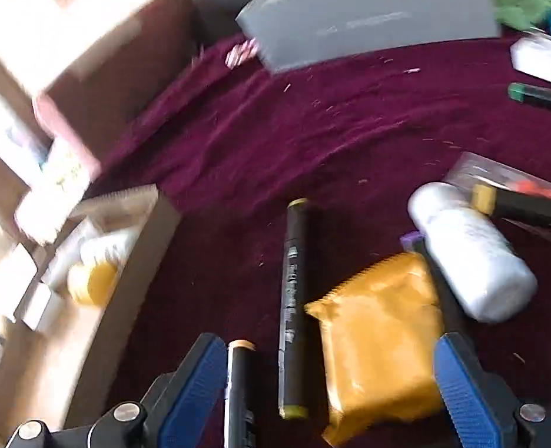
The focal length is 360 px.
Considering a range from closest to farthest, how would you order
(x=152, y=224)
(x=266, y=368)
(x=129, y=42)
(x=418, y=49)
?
(x=266, y=368) < (x=152, y=224) < (x=418, y=49) < (x=129, y=42)

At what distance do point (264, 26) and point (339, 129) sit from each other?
189mm

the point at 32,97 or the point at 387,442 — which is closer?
the point at 387,442

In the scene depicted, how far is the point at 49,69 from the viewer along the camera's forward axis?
2381mm

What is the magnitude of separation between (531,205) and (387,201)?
10.0 centimetres

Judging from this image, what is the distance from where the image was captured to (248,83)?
46.2cm

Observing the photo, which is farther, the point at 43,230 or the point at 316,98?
the point at 43,230

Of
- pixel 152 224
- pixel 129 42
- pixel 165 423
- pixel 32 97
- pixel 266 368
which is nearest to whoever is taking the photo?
pixel 165 423

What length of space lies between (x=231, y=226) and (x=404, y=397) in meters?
0.197

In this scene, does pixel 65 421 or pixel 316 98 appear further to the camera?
pixel 316 98

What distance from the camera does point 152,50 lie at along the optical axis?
1.441 metres

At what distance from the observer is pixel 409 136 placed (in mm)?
257

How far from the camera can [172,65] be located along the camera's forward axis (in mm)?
1534

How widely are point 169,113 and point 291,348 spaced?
0.456 metres

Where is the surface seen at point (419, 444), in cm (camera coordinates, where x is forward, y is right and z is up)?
(13.0, 6.1, -9.8)

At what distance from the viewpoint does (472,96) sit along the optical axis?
25.3 centimetres

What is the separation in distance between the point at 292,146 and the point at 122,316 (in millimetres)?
203

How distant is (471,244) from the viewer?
0.146 meters

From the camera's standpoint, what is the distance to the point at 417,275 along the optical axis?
160 millimetres

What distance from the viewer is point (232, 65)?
54.7 cm

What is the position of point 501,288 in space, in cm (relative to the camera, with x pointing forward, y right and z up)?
(12.7, 9.2, -2.6)

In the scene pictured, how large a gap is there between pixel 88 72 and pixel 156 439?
1496mm

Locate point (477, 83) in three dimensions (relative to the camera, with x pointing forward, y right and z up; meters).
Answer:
(0.261, 0.168, 0.125)
